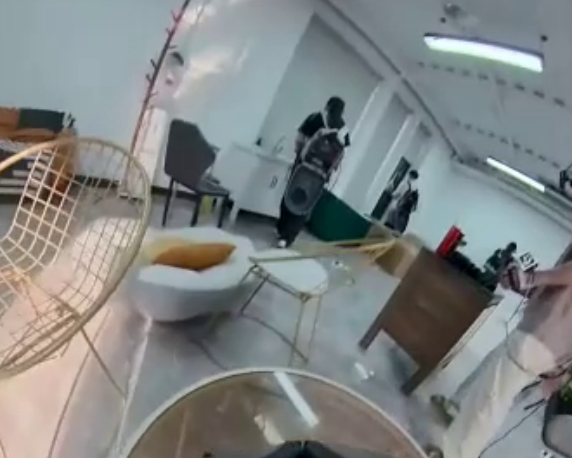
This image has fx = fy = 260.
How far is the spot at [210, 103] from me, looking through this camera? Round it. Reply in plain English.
The z-distance from the camera to the spot at [210, 103] is 2.9 m.
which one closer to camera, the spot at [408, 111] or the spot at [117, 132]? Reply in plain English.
In the comparison between the spot at [408, 111] and the spot at [117, 132], the closer to the camera is the spot at [117, 132].
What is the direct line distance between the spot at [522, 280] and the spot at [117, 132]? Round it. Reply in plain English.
A straight line from the spot at [522, 280] to the spot at [117, 132] would be 3.3 m long.
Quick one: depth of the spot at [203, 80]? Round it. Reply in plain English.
The camera sees the spot at [203, 80] at a depth of 2.7 m.
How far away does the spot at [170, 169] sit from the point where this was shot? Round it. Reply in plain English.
The camera depth at the spot at [170, 169] is 2.0 m.
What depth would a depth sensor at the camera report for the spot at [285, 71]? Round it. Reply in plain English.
The depth of the spot at [285, 71] is 3.2 m.
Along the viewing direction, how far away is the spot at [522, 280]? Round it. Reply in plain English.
In this image, the depth of the spot at [522, 280] is roughly 0.9 m.
